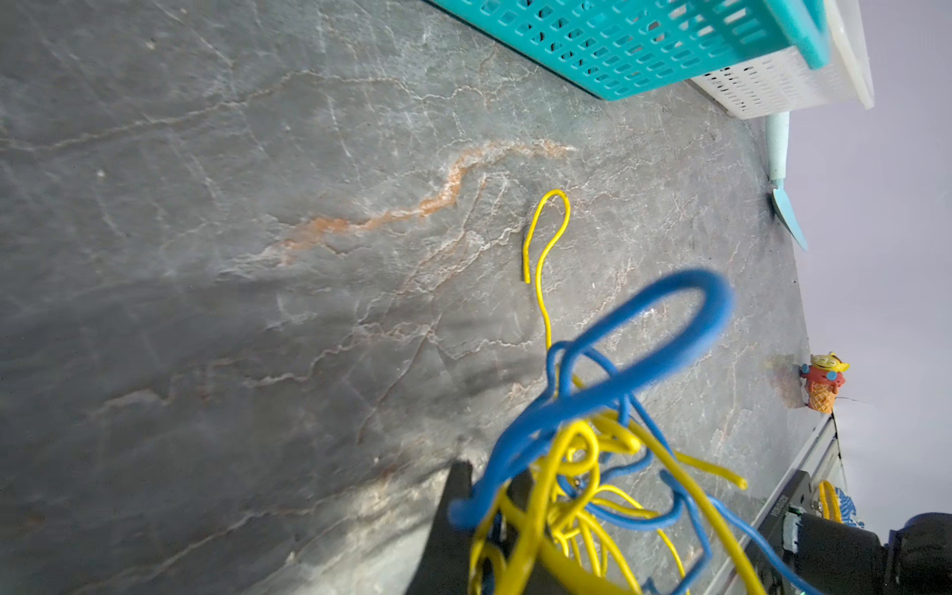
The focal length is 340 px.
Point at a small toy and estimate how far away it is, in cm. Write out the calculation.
Location: (824, 377)
Endpoints: (809, 406), (832, 352)
Apparent span = √((832 - 809)² + (406 - 352)²) = 59 px
Real span ≈ 7.3 cm
Distance from the camera = focal length · real span / apparent span = 340 · 7.3 / 59 = 42.1 cm
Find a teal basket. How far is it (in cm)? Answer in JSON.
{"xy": [626, 48], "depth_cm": 17.2}
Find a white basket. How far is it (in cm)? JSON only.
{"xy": [768, 85], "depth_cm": 31.1}
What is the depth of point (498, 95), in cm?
17.8
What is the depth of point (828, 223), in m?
0.47
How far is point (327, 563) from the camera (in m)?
0.11
